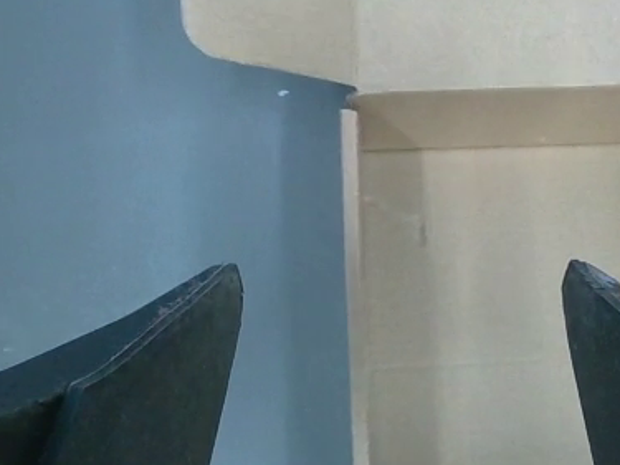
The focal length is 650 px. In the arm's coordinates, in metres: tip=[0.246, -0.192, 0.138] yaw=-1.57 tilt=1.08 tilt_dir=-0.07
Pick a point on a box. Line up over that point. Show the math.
Box: at (615, 23)
Where the gripper would land: (367, 303)
Gap right in the picture ≈ 0.083 m
Gap up in the picture ≈ 0.095 m
Picture right, in the arm's axes = (cos(yaw), sin(yaw)) = (cos(-1.57), sin(-1.57)) = (0.001, -1.000)
Picture up, in the arm's axes = (-sin(yaw), cos(yaw)) = (1.000, 0.001)
Move = gap right × picture right + gap up × picture up = 0.083 × (0.001, -1.000) + 0.095 × (1.000, 0.001) = (0.095, -0.083) m
Target = tip + move = (0.246, -0.192) + (0.095, -0.083) = (0.341, -0.275) m
Distance to move = √(0.095² + (-0.083)²) = 0.126 m
Lined up to begin with (within 0.02 m)? 0.126 ≥ 0.02, so no
